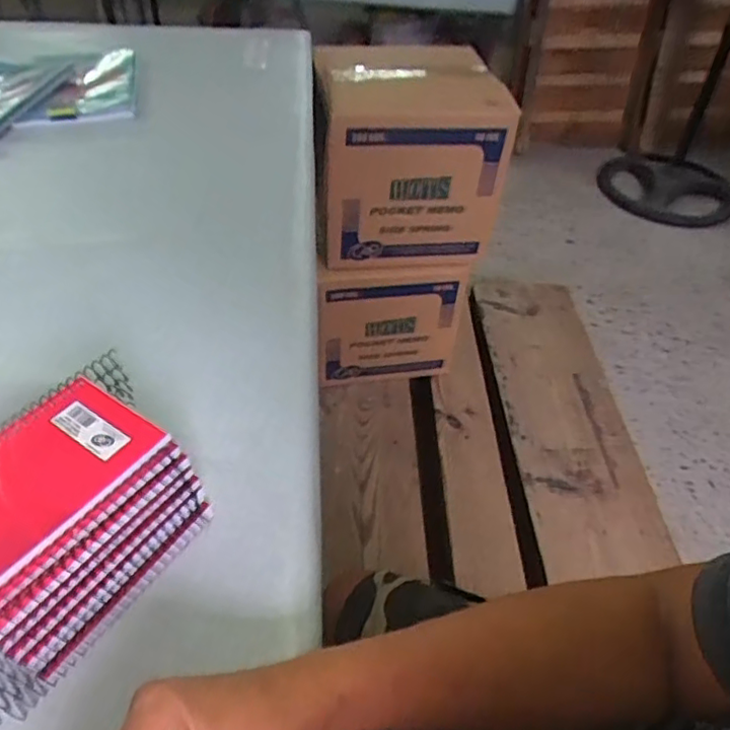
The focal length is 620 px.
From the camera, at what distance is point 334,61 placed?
45.32 inches

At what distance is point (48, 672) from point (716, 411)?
1.560 metres

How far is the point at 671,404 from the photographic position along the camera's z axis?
1.549m

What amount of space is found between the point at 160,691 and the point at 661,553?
1058 mm

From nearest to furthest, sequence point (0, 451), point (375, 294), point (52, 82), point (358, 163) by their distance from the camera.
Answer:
point (0, 451) < point (52, 82) < point (358, 163) < point (375, 294)

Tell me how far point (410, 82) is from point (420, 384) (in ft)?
2.033

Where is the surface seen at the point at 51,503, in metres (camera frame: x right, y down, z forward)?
(-0.166, 0.073, 0.325)

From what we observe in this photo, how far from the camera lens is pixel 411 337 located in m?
1.259

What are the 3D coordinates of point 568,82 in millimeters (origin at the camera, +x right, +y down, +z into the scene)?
(741, -1029, 2242)

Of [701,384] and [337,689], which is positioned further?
[701,384]

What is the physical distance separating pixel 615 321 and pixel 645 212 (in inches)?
21.51

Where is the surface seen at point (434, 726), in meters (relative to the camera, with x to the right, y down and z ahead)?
(0.035, 0.183, 0.312)

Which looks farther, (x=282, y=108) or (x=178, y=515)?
(x=282, y=108)

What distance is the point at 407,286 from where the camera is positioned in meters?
1.164

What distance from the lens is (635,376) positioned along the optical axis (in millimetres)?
1621

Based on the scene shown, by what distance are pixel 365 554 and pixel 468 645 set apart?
0.802 m

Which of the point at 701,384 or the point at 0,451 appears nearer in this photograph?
the point at 0,451

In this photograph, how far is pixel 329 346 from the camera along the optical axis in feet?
4.045

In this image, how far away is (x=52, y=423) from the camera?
360 mm

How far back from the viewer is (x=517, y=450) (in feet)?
3.996

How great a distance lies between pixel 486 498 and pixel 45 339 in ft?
2.955

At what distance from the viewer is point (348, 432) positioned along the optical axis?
1.226 metres

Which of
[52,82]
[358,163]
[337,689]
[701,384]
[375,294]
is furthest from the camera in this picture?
[701,384]
